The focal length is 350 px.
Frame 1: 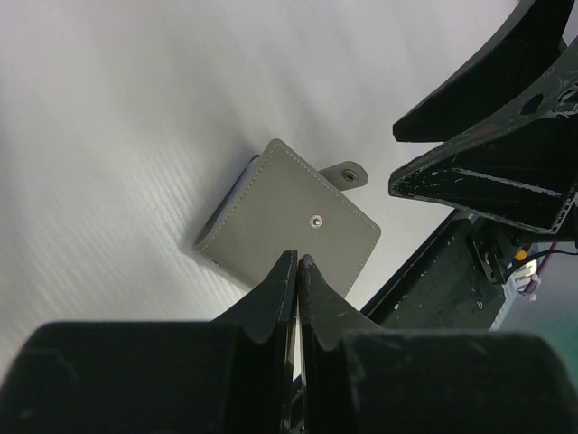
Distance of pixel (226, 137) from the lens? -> 22.1cm
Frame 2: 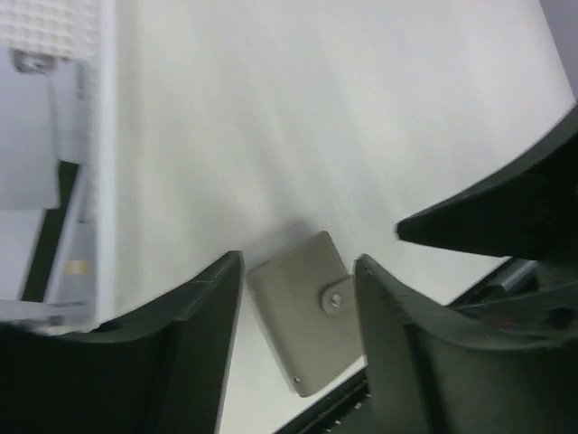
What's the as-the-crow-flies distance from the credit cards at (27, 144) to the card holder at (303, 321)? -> 21.6cm
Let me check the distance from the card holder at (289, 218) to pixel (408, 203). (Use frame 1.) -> 15.6cm
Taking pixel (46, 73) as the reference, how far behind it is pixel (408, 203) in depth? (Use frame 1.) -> 15.5cm
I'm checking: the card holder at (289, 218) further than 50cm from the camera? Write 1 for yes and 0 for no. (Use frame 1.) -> 0
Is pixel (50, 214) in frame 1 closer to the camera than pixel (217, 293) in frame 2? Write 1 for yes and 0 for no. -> 0
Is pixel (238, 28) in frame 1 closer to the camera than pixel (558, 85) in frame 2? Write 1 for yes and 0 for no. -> 1
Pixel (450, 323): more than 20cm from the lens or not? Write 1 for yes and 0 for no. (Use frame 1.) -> 1
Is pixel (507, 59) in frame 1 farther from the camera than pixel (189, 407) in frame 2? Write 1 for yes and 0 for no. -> 1
